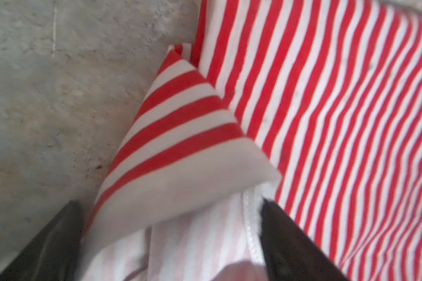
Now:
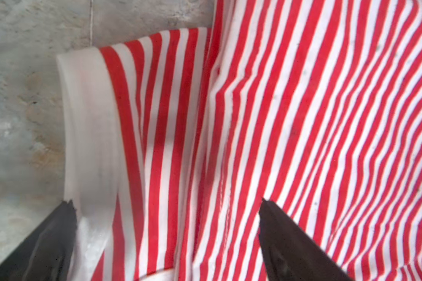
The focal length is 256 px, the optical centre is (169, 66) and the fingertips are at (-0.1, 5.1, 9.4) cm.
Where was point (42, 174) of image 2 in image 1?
out of view
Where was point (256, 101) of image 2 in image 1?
[243, 124]
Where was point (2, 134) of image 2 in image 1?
out of view
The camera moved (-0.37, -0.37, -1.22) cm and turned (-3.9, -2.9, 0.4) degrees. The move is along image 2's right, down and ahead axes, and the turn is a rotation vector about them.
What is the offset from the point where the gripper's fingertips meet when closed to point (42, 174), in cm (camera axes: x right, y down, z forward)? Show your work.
Match in image 1: out of view, so can't triangulate
Depth ~ 10.2 cm
Right of the camera ~ -5.1 cm
Down from the camera ~ 4.0 cm
From the fingertips = (right, down, depth) - fingertips = (-5.1, 4.0, 10.2) - (-0.1, 5.1, 9.4) = (-5.0, -1.1, 0.8) cm
Between the fingers? maybe
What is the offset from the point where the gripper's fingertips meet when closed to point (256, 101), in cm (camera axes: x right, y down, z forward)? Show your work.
Match in image 1: (243, 124)
Lens distortion: small
With the camera's turn undone = (243, 124) rotated by (3.9, 2.9, -0.4) degrees = (257, 106)
Parallax in y = 106 - 101 = 5 px, too small to triangulate
Depth ~ 11.4 cm
Right of the camera = (x - centre x) * depth / focal length = (256 - 169) * 11.4 / 256 = 3.9 cm
Down from the camera = (y - centre y) * depth / focal length = (101 - 66) * 11.4 / 256 = 1.6 cm
From the fingertips = (right, down, depth) - fingertips = (3.9, 1.6, 11.4) - (-0.1, 5.1, 9.4) = (4.0, -3.5, 2.0) cm
Between the fingers? no
